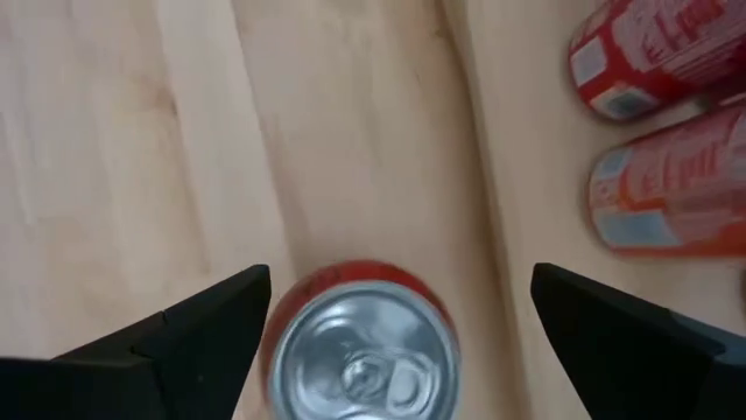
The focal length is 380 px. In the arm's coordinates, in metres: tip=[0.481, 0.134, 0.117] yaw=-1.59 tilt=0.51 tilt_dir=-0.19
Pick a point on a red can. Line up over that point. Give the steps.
Red can: at (667, 186)
Going straight down, the gripper lands at: (406, 276)
Gap right in the picture ≈ 0.111 m
Gap up in the picture ≈ 0.034 m
Picture right, in the arm's axes = (cos(yaw), sin(yaw)) = (cos(-1.59), sin(-1.59)) = (-0.019, -1.000)
Picture up, in the arm's axes = (-sin(yaw), cos(yaw)) = (1.000, -0.019)
Move = gap right * picture right + gap up * picture up = 0.111 * (-0.019, -1.000) + 0.034 * (1.000, -0.019) = (0.032, -0.112) m
Target = tip + move = (0.481, 0.134) + (0.032, -0.112) = (0.513, 0.022) m
Length of the move = sqrt(0.032^2 + (-0.112)^2) = 0.116 m
Lined up to begin with (within 0.02 m)? 0.116 >= 0.02, so no
